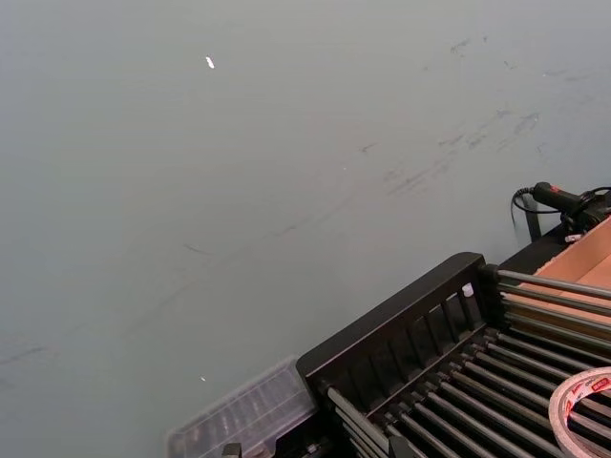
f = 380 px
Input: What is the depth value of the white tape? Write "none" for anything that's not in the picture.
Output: 11.2 inches.
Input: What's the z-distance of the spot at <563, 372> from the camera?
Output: 13.2 inches.
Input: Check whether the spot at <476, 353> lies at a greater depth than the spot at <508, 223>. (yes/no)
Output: No.
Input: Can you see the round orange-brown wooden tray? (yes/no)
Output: No.
